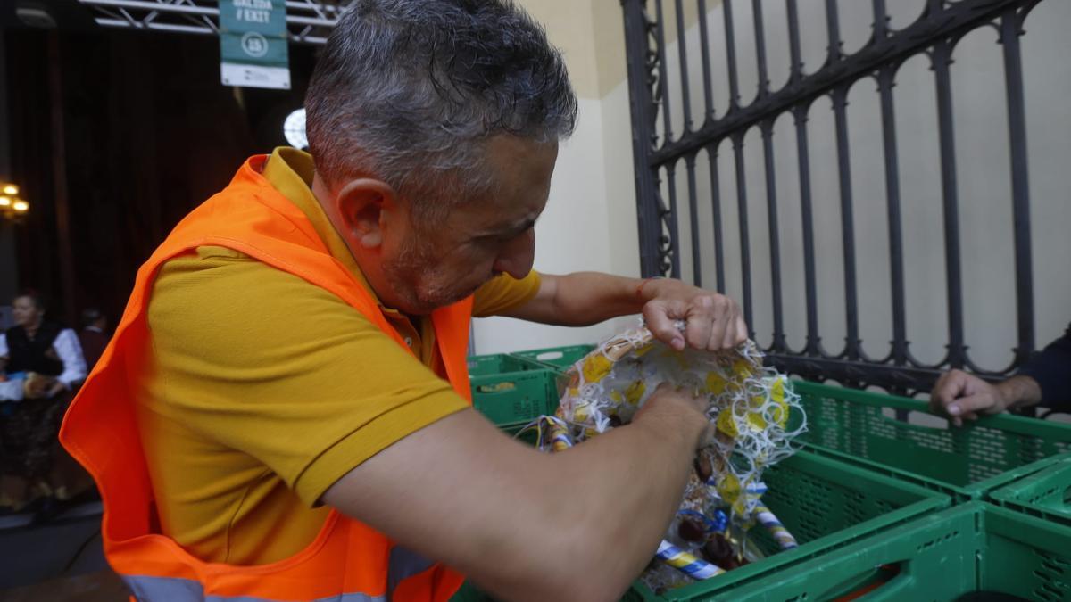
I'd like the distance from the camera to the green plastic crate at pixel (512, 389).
Somewhere near 71.1 inches.
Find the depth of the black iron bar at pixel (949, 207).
Estimated at 65.8 inches.
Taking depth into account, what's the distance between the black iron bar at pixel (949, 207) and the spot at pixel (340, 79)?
About 59.6 inches.
